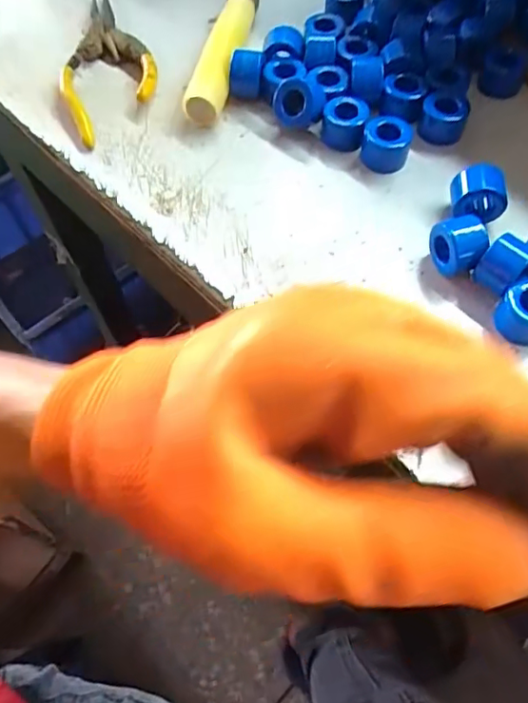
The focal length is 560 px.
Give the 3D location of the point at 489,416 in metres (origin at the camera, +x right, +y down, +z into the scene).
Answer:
(0.048, 0.014, 0.120)

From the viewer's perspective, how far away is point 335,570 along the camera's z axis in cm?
13.2

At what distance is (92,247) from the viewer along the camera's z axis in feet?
1.680

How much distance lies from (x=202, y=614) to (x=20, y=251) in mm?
701

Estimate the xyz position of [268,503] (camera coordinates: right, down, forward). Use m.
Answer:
(0.001, 0.037, 0.135)

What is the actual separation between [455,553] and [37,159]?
37.0 centimetres

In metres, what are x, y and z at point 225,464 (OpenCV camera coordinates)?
(-0.009, 0.027, 0.137)

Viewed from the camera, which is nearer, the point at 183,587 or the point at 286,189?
the point at 286,189

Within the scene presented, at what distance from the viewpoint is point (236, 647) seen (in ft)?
2.784

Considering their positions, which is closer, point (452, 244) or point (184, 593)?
point (452, 244)

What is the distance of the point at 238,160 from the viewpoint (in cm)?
34.1

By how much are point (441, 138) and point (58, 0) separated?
38.3cm

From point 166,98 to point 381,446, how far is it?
0.300 metres

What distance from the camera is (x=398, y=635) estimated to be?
798 millimetres

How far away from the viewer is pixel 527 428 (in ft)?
0.389

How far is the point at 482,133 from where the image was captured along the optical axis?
0.338 m

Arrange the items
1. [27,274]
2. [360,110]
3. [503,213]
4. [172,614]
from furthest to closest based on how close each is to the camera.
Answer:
[27,274] → [172,614] → [360,110] → [503,213]

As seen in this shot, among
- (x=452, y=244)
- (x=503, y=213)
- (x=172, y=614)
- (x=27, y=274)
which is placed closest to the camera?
(x=452, y=244)

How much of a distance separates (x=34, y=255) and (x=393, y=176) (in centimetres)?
84.3

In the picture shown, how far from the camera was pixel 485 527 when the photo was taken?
4.94 inches

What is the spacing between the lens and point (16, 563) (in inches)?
29.46

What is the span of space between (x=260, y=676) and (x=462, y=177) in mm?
789

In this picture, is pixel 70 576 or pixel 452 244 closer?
pixel 452 244
